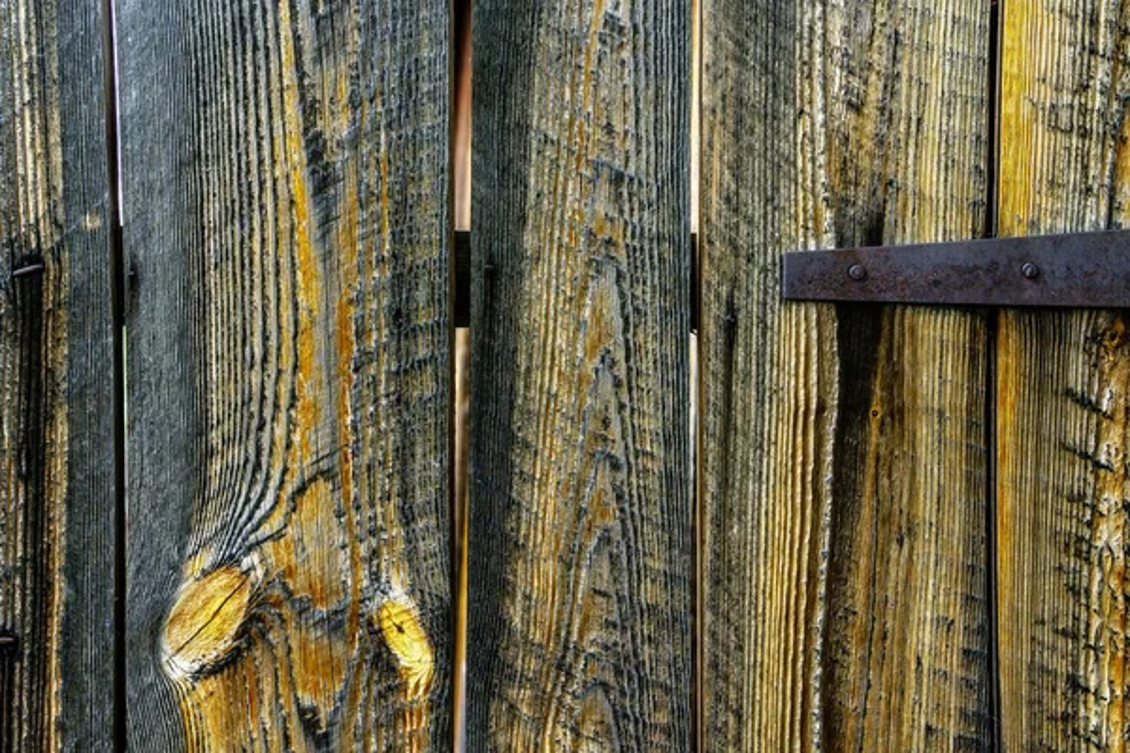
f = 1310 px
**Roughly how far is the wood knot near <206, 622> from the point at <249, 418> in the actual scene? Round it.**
10 centimeters

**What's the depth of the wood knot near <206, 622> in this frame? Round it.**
60 centimeters

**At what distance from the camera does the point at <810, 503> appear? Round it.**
60 centimeters

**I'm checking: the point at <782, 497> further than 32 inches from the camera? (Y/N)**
N

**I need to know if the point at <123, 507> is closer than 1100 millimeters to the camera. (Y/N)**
Y

